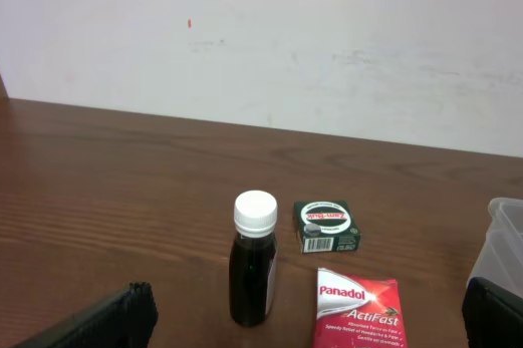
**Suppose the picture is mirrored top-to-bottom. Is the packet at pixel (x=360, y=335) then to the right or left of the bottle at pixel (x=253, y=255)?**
Right

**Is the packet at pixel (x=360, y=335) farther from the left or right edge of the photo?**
Left

